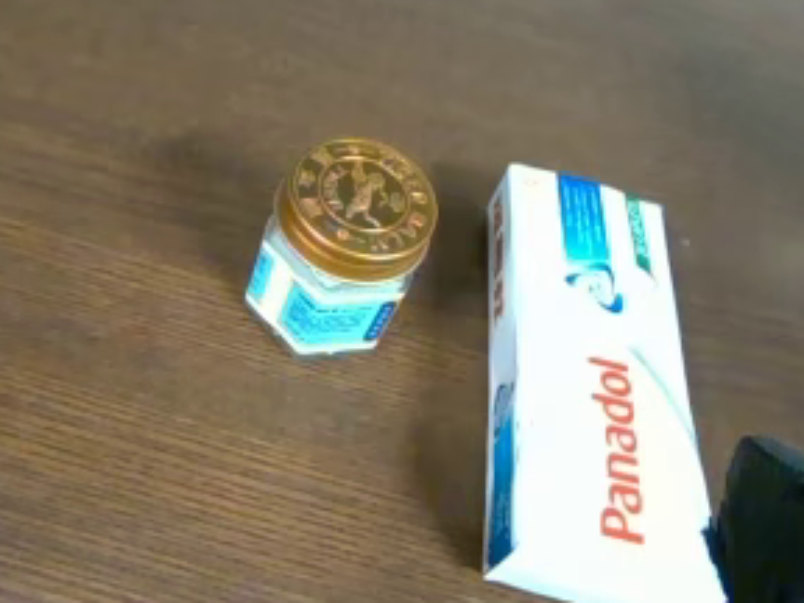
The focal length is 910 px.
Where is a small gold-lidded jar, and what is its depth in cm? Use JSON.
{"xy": [353, 224], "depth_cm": 21.9}
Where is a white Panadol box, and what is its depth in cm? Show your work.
Pixel: (596, 467)
Opposite edges: (492, 395), (685, 395)
Apparent size = 685 - 492 = 193 px
Actual size ~ 5.0 cm
Depth = focal length * actual size / apparent size = 910 * 5.0 / 193 = 23.6 cm
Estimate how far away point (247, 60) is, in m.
0.328
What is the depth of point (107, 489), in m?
0.217
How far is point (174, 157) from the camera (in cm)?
29.1
